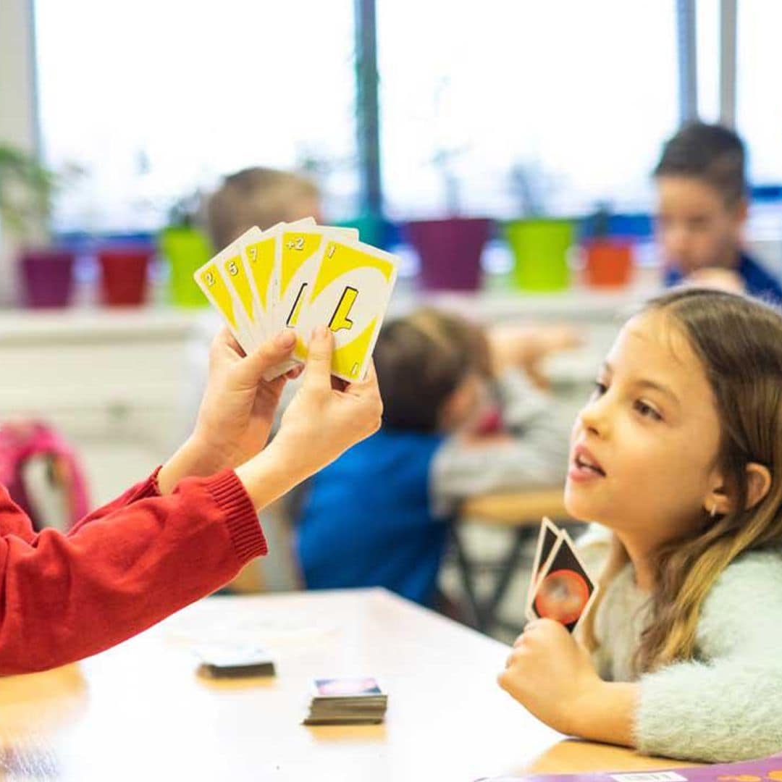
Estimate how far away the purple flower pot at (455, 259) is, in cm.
535.5
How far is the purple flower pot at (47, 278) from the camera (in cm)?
518.8
